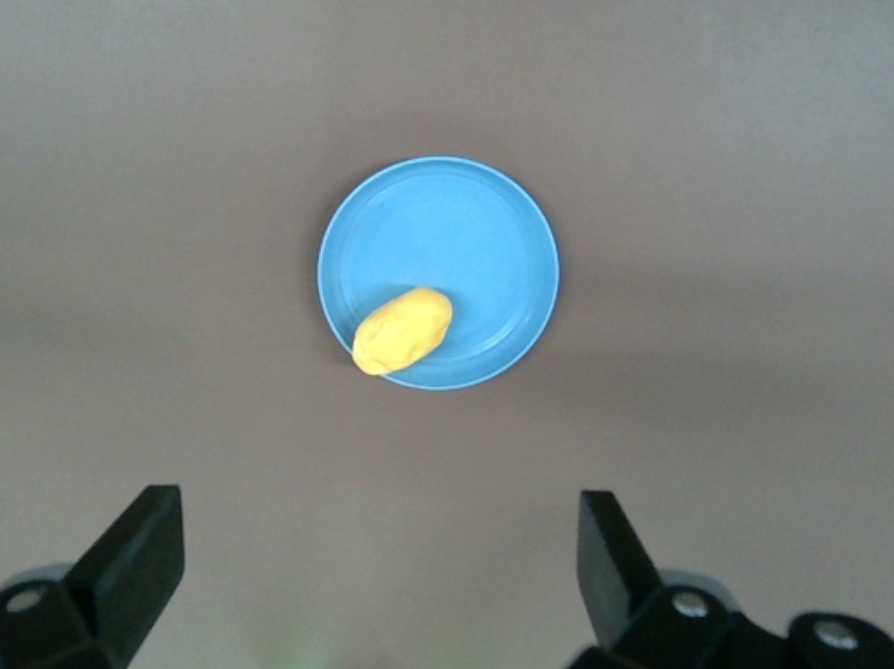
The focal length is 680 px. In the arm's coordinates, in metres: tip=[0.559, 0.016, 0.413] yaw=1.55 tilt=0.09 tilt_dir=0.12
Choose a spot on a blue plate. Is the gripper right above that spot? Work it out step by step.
Blue plate: at (445, 223)
Going straight down, the gripper lands at: (407, 230)
Gap right in the image ≈ 0.032 m
Gap up in the image ≈ 0.005 m
Image right, in the arm's axes = (cos(yaw), sin(yaw)) = (cos(1.55), sin(1.55)) = (0.021, 1.000)
Image up, in the arm's axes = (-sin(yaw), cos(yaw)) = (-1.000, 0.021)
Move = gap right * image right + gap up * image up = 0.032 * (0.021, 1.000) + 0.005 * (-1.000, 0.021) = (-0.004, 0.032) m
Target = tip + move = (0.559, 0.016) + (-0.004, 0.032) = (0.555, 0.048) m
Distance to move = sqrt((-0.004)^2 + 0.032^2) = 0.032 m
Lined up (within 0.02 m)? 0.032 >= 0.02, so no
